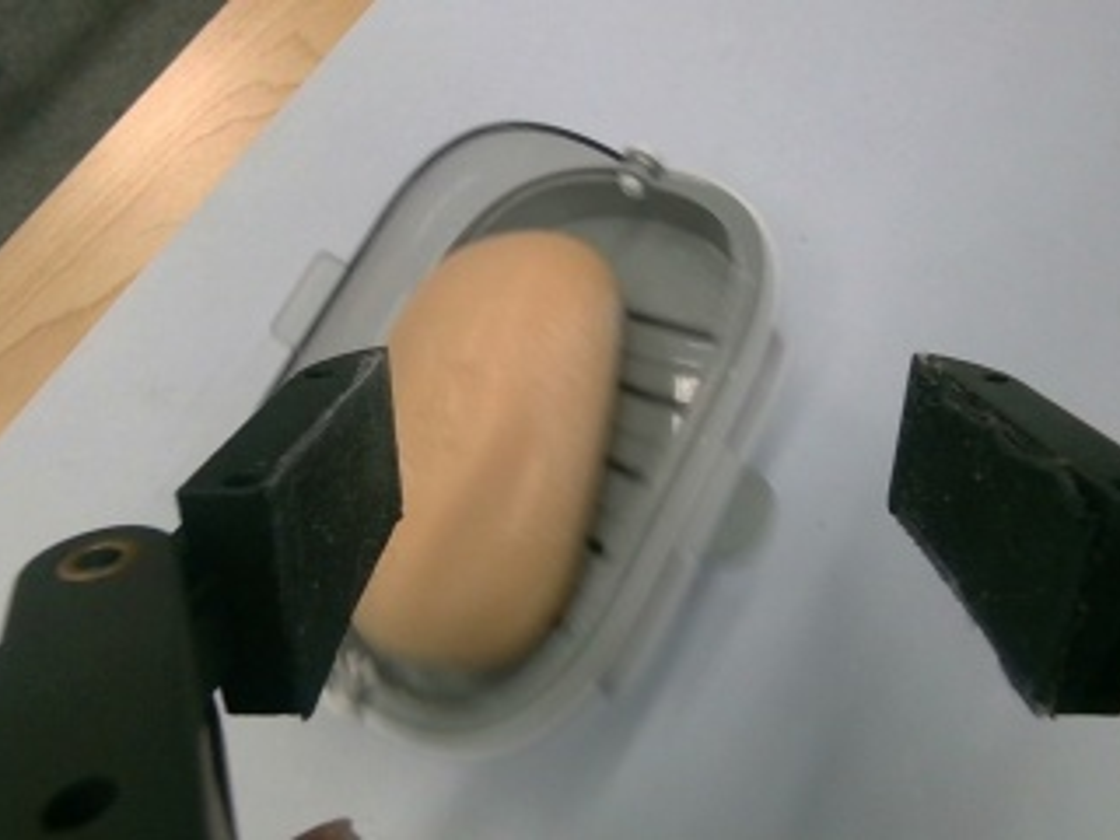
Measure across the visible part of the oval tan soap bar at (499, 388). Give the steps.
Physical span ≈ 10.0 cm
Edge pixels: (463, 671), (519, 234)
Span in pixels = √((519 − 463)² + (671 − 234)²) = 441 px
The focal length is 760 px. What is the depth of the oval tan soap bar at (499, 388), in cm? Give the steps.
Distance from the camera = focal length × physical span / span in pixels = 760 × 10.0 / 441 = 17.2 cm
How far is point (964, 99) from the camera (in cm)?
21.9
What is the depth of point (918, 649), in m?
0.183
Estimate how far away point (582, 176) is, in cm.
19.0
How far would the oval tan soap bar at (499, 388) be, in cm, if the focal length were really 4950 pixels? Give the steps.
Distance from the camera = focal length × physical span / span in pixels = 4950 × 10.0 / 441 = 112.2 cm
